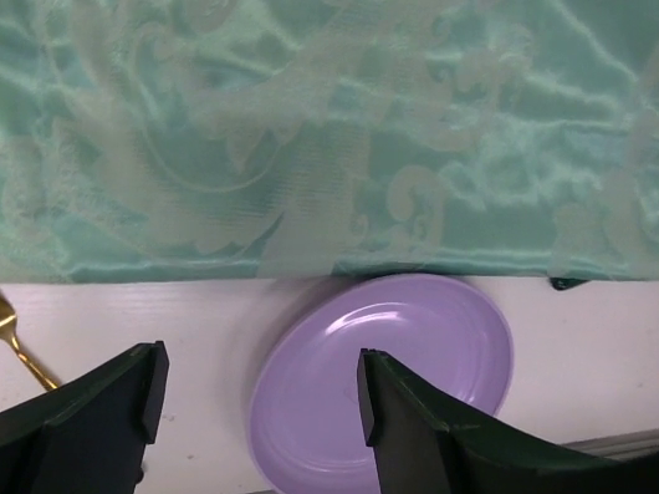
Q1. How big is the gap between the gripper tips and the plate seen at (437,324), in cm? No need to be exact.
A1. 22

